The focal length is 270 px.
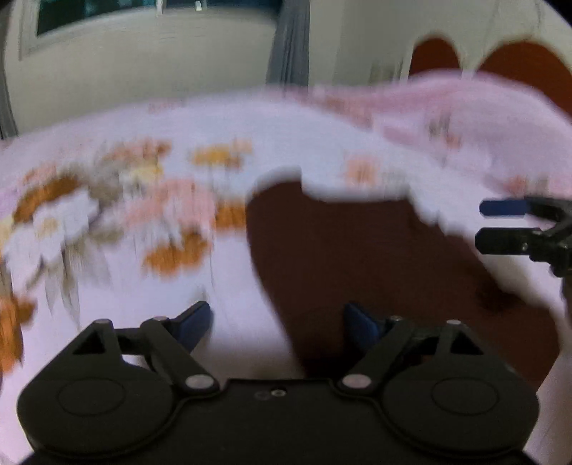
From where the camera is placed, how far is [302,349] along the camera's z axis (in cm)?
14.6

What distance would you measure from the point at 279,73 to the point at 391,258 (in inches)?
62.88

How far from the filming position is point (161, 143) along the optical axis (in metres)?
0.39

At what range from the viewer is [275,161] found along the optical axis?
1.165ft

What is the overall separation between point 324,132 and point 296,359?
1.477ft

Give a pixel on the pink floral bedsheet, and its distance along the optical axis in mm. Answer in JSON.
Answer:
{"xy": [107, 214], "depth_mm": 229}

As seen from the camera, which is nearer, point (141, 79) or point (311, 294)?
point (311, 294)

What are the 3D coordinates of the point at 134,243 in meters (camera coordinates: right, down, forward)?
(-0.123, 0.001, 0.203)

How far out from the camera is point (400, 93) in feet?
1.89

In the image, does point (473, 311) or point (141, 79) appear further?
point (141, 79)

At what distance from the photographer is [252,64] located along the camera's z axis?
138.3 centimetres

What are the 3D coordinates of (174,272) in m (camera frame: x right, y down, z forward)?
(-0.078, 0.022, 0.187)

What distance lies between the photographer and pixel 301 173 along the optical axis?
333 mm

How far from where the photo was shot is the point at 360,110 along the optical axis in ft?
1.93

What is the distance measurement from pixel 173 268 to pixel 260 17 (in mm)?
1741

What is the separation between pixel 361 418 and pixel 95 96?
1.67m

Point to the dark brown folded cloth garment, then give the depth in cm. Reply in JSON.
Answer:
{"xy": [339, 250], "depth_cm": 19.5}

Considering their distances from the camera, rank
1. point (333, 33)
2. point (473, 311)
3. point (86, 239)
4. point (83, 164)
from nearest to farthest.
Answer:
point (473, 311)
point (86, 239)
point (83, 164)
point (333, 33)

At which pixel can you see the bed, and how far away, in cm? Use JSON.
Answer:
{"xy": [321, 128], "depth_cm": 50.5}

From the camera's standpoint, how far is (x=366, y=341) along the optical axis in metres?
0.11
